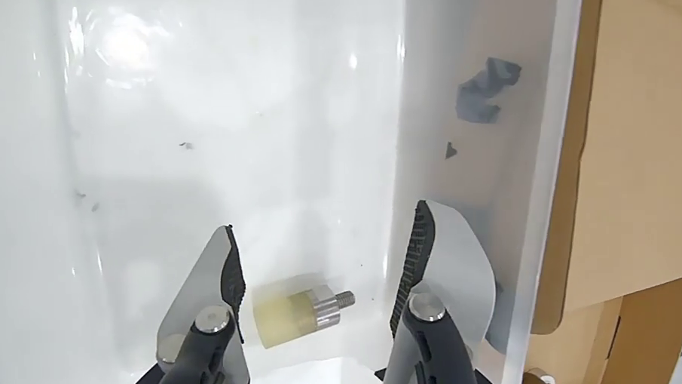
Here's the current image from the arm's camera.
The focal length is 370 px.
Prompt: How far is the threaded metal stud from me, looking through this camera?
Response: Approximately 207 mm.

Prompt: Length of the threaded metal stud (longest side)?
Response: Approximately 57 mm.

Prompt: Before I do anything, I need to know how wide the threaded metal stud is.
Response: Approximately 35 mm.

